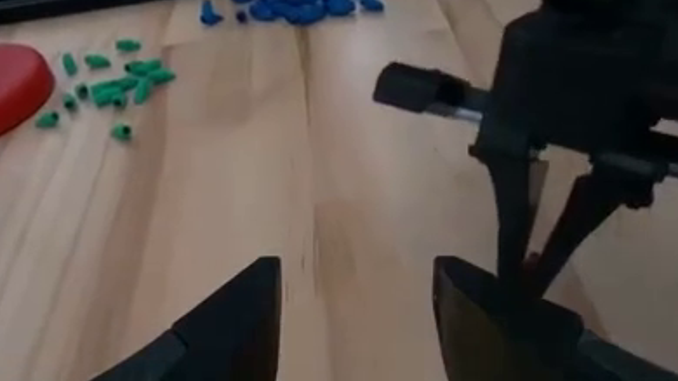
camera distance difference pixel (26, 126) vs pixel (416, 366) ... 19.9cm
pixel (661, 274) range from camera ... 30.6cm
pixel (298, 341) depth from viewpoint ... 29.8cm
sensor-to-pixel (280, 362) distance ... 29.0cm
